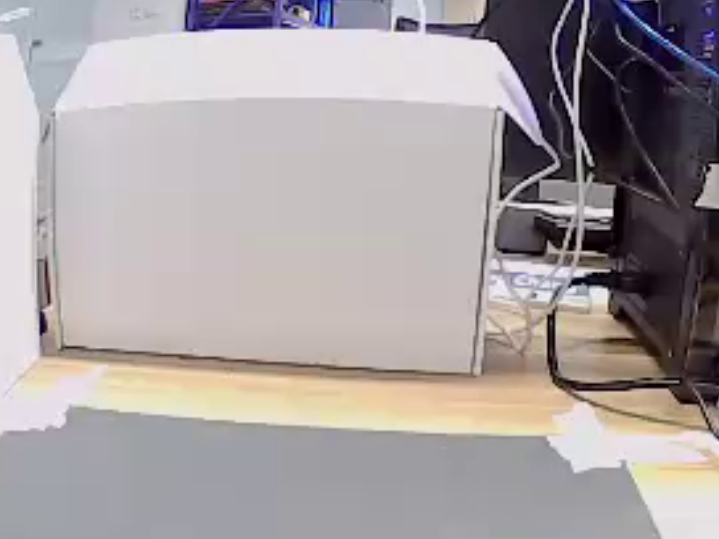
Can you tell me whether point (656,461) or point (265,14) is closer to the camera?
Point (656,461).
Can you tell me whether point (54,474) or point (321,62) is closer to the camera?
Point (54,474).
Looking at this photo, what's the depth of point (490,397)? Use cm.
Roughly 49.9 centimetres.
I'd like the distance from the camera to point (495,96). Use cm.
Roughly 48.3 centimetres.
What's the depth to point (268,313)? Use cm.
Roughly 53.3 centimetres.
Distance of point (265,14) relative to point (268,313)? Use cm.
Roughly 372.1 centimetres.
